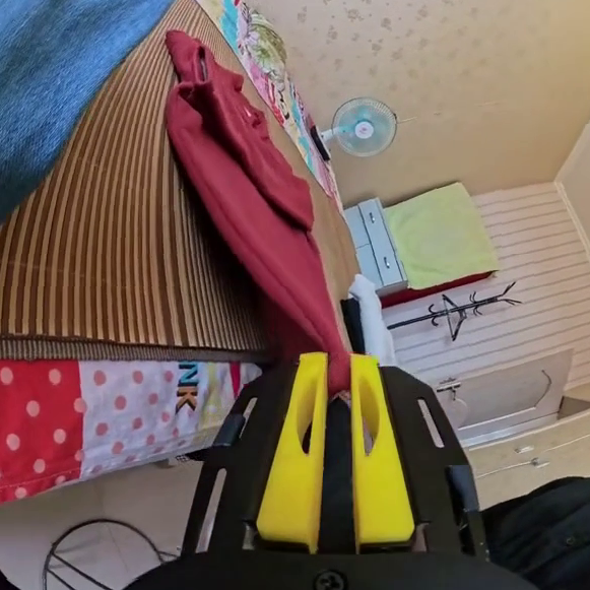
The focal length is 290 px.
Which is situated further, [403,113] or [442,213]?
[442,213]

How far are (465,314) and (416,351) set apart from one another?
2.313ft

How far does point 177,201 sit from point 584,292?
4.26 meters

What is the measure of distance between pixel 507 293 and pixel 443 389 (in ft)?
5.15

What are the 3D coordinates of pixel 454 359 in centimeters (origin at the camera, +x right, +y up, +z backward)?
(180.2, -68.0, -284.3)

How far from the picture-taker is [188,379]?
0.25 m

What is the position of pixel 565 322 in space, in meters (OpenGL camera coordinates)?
(3.230, -0.134, -2.458)

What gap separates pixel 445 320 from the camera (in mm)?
2881

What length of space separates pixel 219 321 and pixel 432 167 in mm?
3139

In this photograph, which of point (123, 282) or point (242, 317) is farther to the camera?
point (242, 317)

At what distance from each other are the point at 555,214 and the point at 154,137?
443.1 cm

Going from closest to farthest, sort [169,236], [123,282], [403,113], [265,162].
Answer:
[123,282] → [169,236] → [265,162] → [403,113]

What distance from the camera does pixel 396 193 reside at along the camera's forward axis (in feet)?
10.20

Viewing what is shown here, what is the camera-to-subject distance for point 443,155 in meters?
2.54

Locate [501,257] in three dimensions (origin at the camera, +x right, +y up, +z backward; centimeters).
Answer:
(244.6, 58.4, -291.7)

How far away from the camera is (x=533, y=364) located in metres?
2.03

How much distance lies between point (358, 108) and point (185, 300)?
1.96 meters

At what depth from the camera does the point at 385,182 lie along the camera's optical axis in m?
2.91

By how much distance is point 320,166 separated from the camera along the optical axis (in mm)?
1674

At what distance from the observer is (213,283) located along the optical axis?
1.123ft

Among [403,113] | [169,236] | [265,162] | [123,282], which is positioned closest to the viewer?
[123,282]

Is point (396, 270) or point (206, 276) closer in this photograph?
point (206, 276)

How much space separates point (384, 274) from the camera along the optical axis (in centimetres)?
278.3
